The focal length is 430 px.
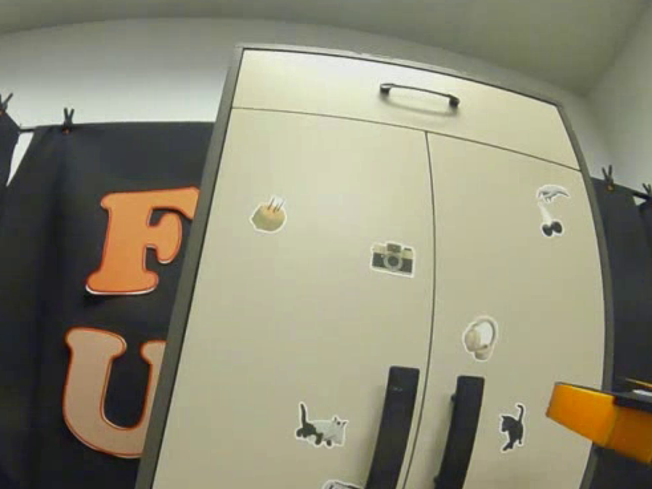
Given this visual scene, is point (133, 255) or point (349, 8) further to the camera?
point (349, 8)

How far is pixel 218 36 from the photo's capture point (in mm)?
1800

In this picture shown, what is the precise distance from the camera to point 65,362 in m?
0.820

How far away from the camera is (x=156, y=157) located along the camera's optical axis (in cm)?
105.4

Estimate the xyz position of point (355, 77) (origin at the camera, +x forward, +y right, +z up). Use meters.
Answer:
(0.599, 0.061, 0.280)

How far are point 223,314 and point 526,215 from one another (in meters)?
0.409

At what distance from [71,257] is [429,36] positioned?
2.079 m

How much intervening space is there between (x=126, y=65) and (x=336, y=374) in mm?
1880

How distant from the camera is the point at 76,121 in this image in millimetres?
1120

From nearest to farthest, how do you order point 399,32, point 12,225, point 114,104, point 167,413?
point 167,413 < point 12,225 < point 114,104 < point 399,32

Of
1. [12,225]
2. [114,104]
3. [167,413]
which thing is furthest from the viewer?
[114,104]

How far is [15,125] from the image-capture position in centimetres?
97.6

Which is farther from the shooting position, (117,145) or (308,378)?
(117,145)

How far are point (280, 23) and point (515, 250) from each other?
6.325 feet

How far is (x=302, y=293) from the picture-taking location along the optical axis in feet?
1.468

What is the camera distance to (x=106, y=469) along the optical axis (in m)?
0.758

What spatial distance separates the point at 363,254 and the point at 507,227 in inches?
7.90

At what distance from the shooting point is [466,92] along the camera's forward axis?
0.613 m

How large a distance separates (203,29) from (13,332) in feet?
5.875

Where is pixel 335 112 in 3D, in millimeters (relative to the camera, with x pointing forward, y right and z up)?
(559, 23, 203)

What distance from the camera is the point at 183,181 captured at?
3.382ft

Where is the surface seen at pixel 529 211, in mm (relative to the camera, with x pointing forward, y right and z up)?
(525, 277, 56)
